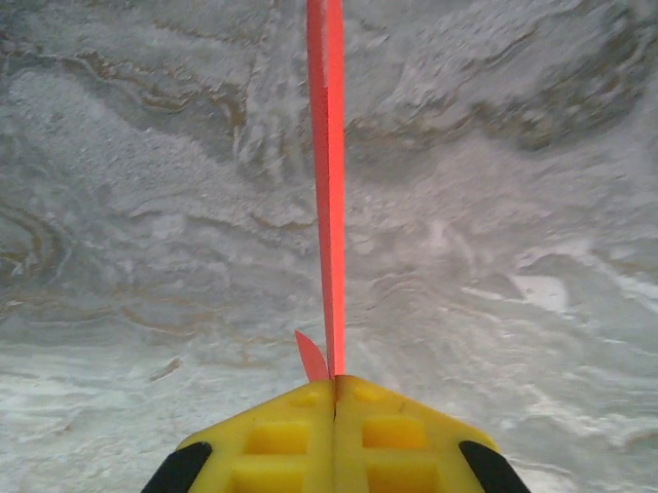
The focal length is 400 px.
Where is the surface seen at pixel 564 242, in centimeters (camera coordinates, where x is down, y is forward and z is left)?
(-0.2, 23.7, -13.9)

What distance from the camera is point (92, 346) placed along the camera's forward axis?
261 millimetres

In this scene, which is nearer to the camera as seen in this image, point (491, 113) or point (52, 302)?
point (491, 113)

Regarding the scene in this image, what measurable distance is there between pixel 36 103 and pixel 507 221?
0.318 metres

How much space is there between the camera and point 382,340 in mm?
245

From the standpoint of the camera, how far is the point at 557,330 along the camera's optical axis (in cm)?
23.6

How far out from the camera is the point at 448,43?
0.808ft

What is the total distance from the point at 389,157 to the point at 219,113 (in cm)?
11.2

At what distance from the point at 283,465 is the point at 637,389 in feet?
0.848

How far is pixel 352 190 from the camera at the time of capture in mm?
248

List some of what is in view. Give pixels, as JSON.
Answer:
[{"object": "paper plane", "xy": [329, 186]}]

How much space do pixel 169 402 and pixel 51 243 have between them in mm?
131

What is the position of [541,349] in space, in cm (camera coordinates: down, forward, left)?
(6.1, 23.6, -12.5)

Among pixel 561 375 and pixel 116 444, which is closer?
pixel 561 375

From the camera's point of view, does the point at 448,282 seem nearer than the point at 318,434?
No

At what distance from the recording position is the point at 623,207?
9.23 inches

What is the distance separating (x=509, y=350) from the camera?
23.8cm

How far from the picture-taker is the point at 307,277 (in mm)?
250
